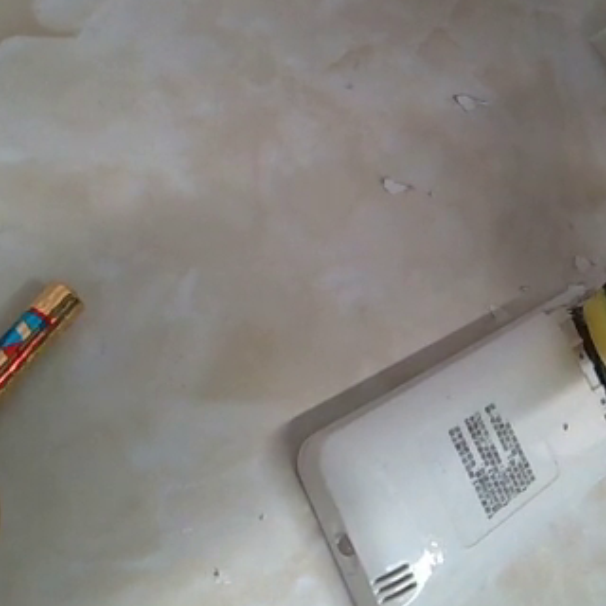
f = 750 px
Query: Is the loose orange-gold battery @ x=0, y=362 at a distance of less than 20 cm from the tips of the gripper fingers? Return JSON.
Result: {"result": true}
